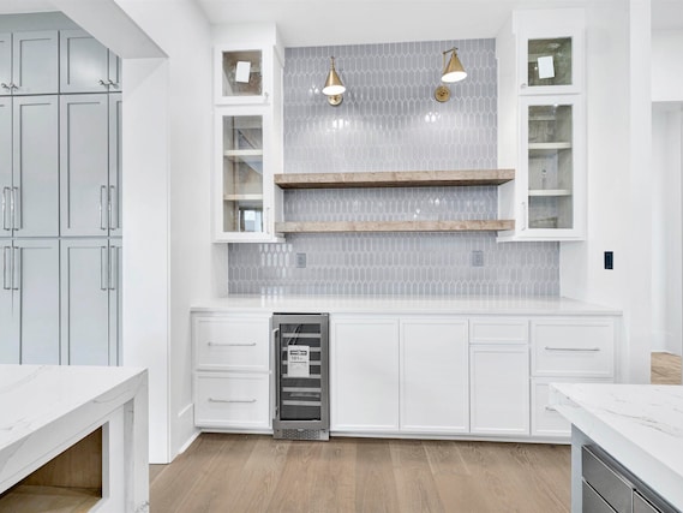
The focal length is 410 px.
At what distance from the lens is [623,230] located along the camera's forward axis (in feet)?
7.89

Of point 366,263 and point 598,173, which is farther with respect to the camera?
point 366,263

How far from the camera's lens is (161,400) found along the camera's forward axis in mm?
2334

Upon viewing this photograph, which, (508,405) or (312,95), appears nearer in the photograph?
(508,405)

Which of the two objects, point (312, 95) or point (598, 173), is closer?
point (598, 173)

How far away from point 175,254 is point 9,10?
2048 millimetres

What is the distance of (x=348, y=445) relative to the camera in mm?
2541

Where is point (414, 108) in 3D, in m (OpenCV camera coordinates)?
(0.59, -1.18, 3.25)

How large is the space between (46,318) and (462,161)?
3187mm

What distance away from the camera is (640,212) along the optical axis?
2.31 m

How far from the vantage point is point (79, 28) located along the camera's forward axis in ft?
8.93

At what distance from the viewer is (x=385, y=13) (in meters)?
2.86

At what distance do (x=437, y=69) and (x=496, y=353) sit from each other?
222cm

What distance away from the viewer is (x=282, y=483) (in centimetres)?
213

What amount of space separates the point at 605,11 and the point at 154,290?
10.6 ft

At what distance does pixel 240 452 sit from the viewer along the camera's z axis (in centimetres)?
246

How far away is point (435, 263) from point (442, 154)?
0.87 metres

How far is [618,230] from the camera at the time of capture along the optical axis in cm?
245

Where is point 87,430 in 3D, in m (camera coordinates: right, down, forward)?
(-0.58, 0.40, 0.93)

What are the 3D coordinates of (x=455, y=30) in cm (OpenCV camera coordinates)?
(86, -170, 306)

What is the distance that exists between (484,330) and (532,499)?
91 cm
